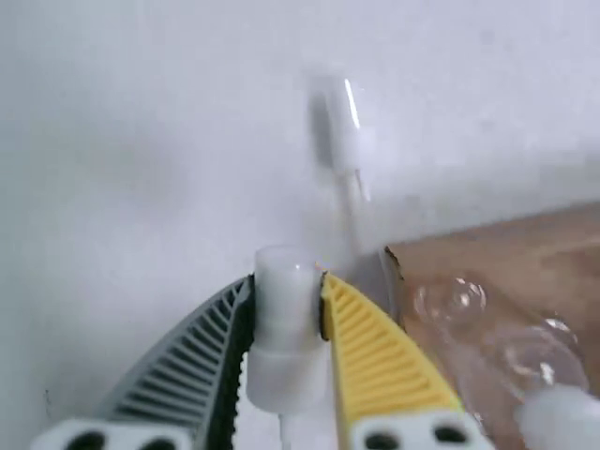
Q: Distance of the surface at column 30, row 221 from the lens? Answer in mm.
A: About 228 mm
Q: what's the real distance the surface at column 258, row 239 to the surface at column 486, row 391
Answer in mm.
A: About 143 mm
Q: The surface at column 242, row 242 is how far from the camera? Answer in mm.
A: About 228 mm
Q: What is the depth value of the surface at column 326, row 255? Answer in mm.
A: About 228 mm
